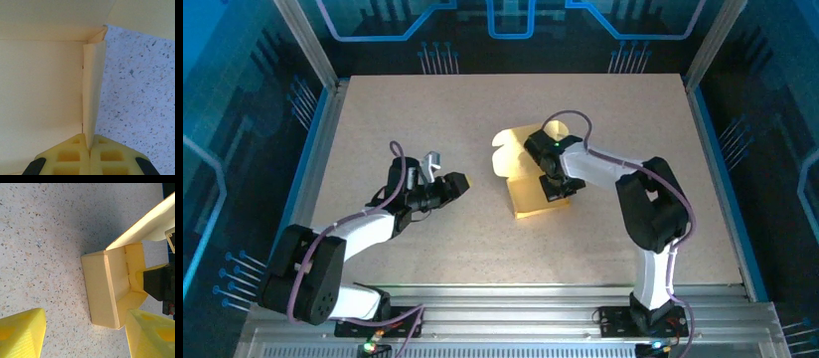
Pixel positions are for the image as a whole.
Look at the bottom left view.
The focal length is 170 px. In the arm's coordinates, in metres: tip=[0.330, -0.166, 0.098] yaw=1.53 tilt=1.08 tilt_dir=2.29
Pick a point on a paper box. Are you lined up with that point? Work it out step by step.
Paper box: pixel (110, 285)
Spot straight below the gripper: (5, 305)
Gap right in the image ≈ 0.111 m
Gap up in the image ≈ 0.019 m
Image right, in the arm's axes = (cos(yaw), sin(yaw)) = (cos(1.53), sin(1.53)) = (0.041, 0.999)
Image up, in the arm's axes = (-sin(yaw), cos(yaw)) = (-0.999, 0.041)
Move = gap right * image right + gap up * image up = 0.111 * (0.041, 0.999) + 0.019 * (-0.999, 0.041) = (-0.014, 0.112) m
New position = tip + move = (0.330, -0.166) + (-0.014, 0.112) = (0.316, -0.054) m
Distance to move = sqrt((-0.014)^2 + 0.112^2) = 0.113 m
Lined up (within 0.02 m)? 0.113 >= 0.02, so no
